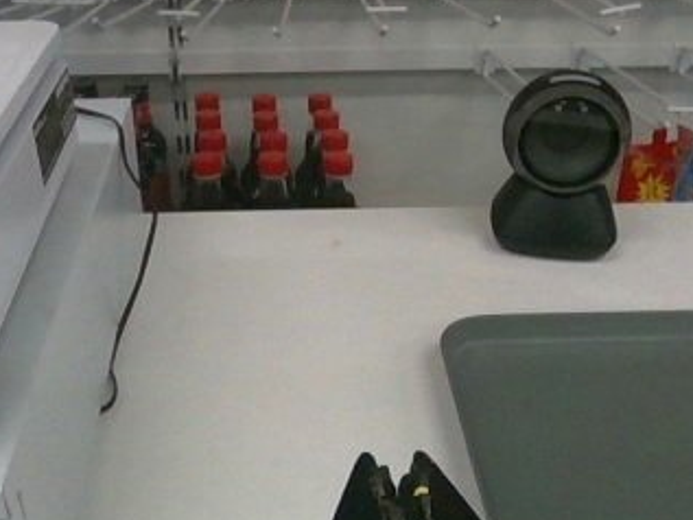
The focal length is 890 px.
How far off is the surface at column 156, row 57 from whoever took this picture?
Around 108.6 centimetres

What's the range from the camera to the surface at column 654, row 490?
Around 45.7 centimetres

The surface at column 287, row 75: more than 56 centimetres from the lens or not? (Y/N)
Y

